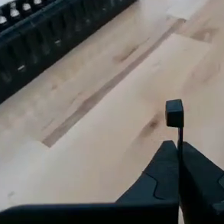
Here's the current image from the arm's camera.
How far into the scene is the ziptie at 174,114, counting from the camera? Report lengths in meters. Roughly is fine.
0.09 meters

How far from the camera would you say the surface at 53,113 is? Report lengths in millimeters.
207 millimeters

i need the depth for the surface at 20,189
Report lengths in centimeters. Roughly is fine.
17 centimeters

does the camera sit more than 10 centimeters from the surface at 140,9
Yes

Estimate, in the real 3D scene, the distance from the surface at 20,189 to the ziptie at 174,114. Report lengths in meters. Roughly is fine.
0.12 meters

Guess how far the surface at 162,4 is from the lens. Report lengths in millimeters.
297 millimeters

